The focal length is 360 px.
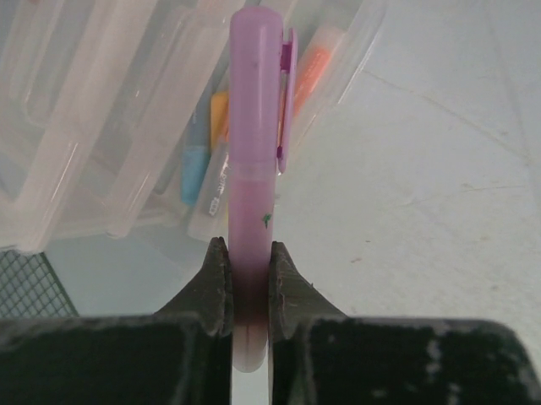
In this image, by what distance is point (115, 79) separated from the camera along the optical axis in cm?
17.0

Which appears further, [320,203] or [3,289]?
[3,289]

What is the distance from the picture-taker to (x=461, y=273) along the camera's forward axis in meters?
0.247

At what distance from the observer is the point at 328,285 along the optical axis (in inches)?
10.92

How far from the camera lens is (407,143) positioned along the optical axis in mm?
253

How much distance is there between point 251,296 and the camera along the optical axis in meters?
0.093

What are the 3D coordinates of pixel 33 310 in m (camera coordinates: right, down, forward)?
(-0.260, 0.118, 0.387)

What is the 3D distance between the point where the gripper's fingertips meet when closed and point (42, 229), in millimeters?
122

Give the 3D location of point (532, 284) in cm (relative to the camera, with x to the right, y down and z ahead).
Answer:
(16.6, 5.2, 23.3)

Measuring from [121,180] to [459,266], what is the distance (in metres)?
0.234

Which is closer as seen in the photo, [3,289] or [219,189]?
[219,189]

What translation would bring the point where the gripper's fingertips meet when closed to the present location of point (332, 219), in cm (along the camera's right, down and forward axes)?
(5.2, -0.5, 12.5)

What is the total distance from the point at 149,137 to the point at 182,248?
0.123 m

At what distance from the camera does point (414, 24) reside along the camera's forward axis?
0.248 meters

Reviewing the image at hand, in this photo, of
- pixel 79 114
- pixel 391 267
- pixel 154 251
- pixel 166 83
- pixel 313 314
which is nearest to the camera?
pixel 313 314

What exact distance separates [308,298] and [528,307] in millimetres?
221

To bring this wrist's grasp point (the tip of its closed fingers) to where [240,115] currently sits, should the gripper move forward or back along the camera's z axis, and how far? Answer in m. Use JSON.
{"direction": "back", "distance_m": 0.053}

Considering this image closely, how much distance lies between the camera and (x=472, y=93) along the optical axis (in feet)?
0.782

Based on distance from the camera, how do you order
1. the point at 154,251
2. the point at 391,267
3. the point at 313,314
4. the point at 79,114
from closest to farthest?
the point at 313,314
the point at 79,114
the point at 391,267
the point at 154,251

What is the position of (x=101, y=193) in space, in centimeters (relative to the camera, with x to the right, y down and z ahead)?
(-11.3, -0.6, 23.7)

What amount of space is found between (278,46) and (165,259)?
0.270 metres

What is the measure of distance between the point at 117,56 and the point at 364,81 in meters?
0.168

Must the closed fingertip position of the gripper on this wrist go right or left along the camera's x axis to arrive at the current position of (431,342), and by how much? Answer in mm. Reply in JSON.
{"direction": "right", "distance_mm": 20}

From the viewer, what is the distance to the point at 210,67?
0.740 ft

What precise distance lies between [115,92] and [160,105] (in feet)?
0.160

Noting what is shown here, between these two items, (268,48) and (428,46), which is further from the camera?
(428,46)

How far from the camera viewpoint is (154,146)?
0.767 ft
